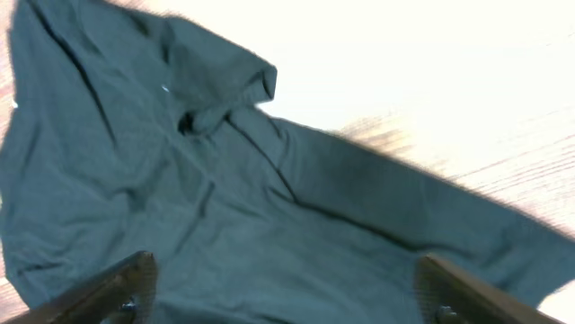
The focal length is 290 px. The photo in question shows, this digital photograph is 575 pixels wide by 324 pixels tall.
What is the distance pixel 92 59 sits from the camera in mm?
299

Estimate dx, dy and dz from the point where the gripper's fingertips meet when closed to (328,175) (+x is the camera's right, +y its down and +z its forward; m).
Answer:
(0.044, -0.021, 0.198)

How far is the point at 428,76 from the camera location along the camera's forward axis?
10.22 inches

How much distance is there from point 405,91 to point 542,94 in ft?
0.363

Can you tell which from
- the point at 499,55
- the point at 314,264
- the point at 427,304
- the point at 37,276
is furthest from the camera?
the point at 37,276

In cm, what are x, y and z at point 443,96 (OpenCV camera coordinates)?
(14.3, -5.8, 26.1)

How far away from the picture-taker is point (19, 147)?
0.360 metres

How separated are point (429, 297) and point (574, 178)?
27.3 centimetres

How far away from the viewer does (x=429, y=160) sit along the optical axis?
273 millimetres

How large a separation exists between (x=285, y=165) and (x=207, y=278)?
16.6cm

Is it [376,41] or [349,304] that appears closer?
[376,41]

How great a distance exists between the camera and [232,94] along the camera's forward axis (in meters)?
0.290

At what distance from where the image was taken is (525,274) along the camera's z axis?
266 mm

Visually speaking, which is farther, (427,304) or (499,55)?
(499,55)

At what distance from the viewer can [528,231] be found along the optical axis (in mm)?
265

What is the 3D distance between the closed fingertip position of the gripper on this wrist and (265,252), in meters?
0.237

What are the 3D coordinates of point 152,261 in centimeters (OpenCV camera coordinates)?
(-4.2, 3.2, 9.1)

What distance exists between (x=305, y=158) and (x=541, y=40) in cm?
22.2

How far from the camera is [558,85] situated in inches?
9.54

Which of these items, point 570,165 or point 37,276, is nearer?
point 570,165

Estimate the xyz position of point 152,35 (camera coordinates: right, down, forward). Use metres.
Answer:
(-0.131, -0.124, 0.286)

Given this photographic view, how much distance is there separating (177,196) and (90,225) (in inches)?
5.19

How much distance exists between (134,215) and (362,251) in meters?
0.266

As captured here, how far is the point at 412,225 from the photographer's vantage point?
28.5 cm

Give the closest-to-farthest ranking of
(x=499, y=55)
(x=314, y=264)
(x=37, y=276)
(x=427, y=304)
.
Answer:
1. (x=427, y=304)
2. (x=499, y=55)
3. (x=314, y=264)
4. (x=37, y=276)

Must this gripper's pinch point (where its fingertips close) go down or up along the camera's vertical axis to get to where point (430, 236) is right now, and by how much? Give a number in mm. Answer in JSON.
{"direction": "down", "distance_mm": 39}

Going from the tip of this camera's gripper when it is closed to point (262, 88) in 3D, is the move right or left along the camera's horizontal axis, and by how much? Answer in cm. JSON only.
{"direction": "left", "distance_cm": 2.1}
